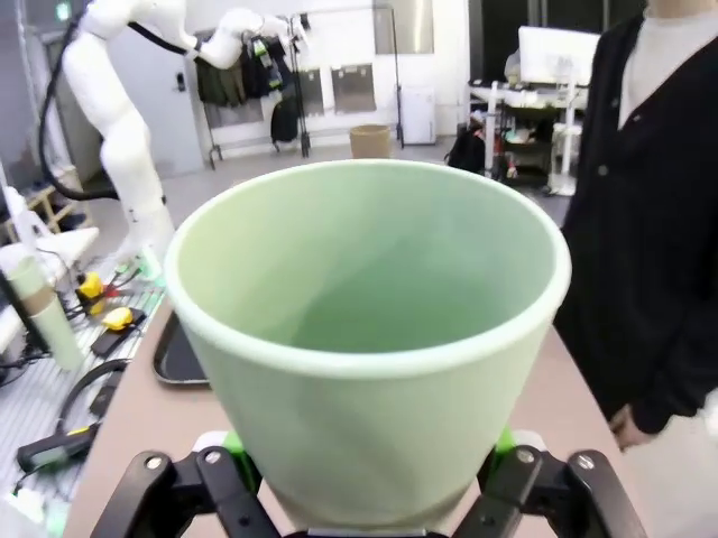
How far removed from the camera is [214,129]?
405.0 cm

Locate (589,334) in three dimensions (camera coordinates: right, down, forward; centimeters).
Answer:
(37.7, 9.0, 59.2)

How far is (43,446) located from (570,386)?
79.4cm

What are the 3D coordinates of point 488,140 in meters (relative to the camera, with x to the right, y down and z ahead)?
(1.000, -1.080, 2.932)

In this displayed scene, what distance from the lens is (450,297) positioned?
12.0 cm

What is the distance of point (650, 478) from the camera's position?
100.7cm

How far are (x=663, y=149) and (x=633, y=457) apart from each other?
1.199 meters

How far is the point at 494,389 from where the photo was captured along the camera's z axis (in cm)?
6.3

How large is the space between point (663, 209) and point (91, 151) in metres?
5.755

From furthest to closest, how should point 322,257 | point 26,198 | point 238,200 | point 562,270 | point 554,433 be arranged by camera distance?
point 26,198 → point 554,433 → point 322,257 → point 238,200 → point 562,270

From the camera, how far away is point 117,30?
2.188 ft

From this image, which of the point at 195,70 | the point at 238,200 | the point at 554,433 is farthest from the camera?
the point at 195,70

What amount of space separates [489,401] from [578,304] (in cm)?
63.9

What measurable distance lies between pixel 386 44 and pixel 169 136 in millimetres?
2474

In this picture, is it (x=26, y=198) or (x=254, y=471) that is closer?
(x=254, y=471)

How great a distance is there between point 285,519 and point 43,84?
4789 mm

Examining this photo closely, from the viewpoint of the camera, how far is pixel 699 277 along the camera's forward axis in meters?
0.403

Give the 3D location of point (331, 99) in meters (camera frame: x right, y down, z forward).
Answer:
(-0.297, -1.896, 3.986)

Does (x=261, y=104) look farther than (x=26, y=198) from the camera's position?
Yes

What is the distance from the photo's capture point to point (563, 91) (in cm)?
270.6

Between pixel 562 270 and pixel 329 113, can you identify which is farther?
pixel 329 113

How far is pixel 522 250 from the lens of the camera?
91 mm

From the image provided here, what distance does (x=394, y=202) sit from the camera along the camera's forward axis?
11.6cm
